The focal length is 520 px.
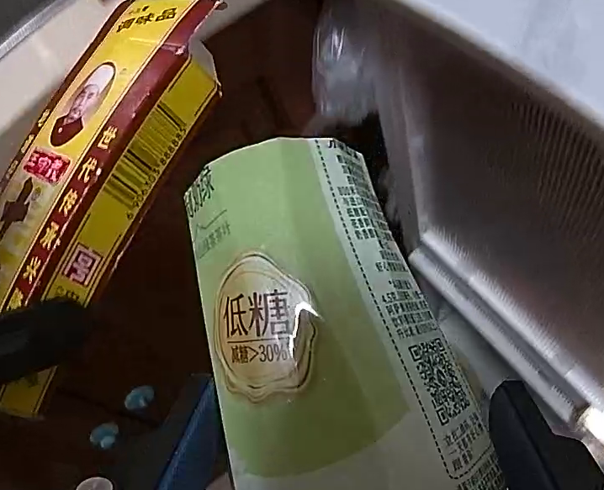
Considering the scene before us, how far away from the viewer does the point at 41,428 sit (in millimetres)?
443

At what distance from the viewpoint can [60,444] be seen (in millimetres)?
475

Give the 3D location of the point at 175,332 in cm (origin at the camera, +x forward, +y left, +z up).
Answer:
(49.7, 12.6, -8.5)

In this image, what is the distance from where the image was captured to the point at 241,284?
0.353 ft

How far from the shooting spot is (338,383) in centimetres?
9.6

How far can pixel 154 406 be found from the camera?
55.1 cm

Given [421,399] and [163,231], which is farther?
[163,231]

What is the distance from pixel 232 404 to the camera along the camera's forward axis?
4.06 inches

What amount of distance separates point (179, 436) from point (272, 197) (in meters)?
0.055

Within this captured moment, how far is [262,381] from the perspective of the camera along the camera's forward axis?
0.100 metres

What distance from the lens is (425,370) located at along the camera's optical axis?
102mm

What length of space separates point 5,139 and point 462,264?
0.386 metres

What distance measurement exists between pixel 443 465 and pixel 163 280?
384 millimetres

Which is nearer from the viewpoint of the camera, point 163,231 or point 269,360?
point 269,360

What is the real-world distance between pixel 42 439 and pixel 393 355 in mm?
482

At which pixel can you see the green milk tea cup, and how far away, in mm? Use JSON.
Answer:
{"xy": [343, 384], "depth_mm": 96}

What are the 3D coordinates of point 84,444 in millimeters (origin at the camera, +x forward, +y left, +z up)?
(501, 242, -213)

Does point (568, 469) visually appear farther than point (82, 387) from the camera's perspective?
No
